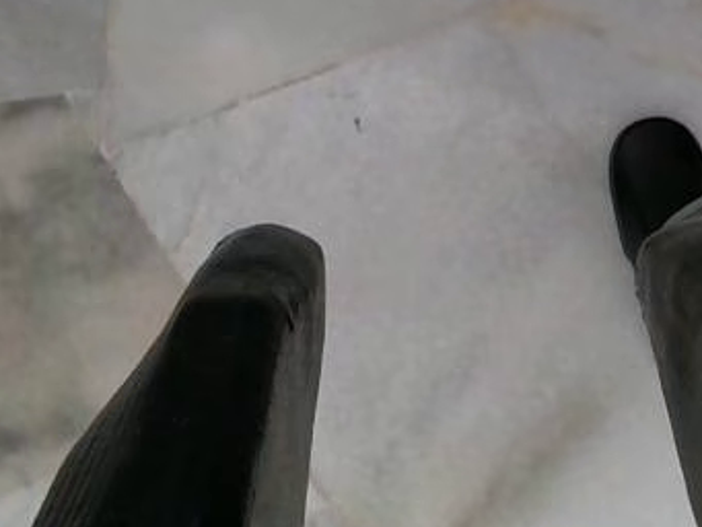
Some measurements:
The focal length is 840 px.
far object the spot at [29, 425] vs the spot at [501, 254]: spot at [29, 425]
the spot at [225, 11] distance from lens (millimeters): 649
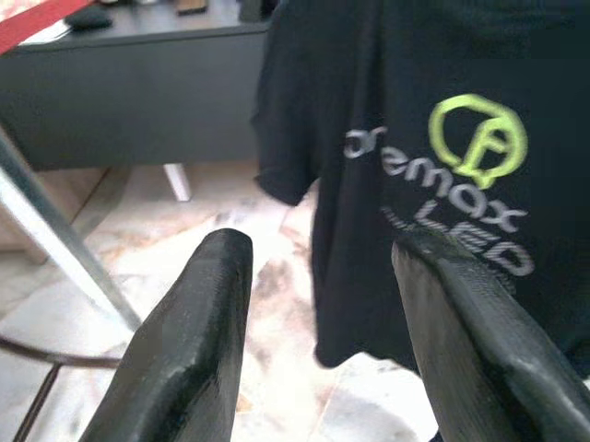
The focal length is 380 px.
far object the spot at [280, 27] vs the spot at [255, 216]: spot at [255, 216]
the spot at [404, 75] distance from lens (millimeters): 283
